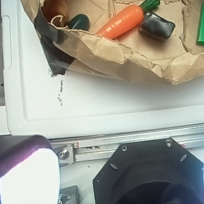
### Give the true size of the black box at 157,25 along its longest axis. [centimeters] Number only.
3.9

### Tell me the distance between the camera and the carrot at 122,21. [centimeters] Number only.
27.6

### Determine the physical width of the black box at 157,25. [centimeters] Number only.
2.6

